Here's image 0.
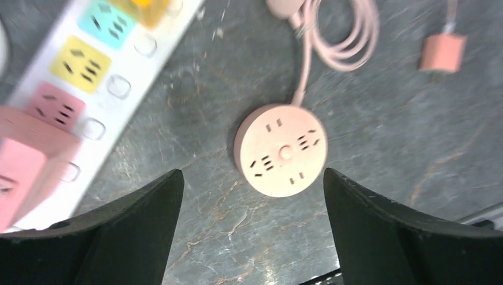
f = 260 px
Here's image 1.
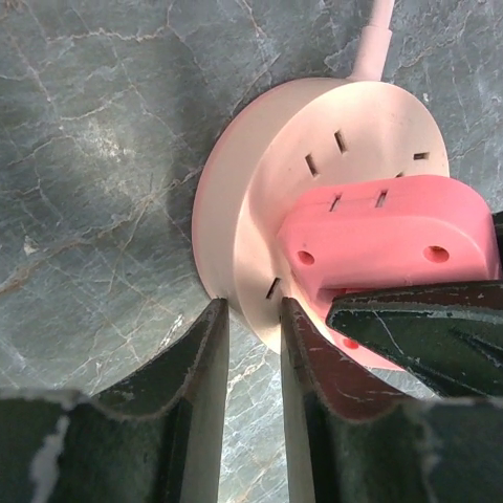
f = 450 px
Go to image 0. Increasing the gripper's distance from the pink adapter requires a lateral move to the right.
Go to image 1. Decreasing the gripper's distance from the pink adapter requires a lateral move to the right.
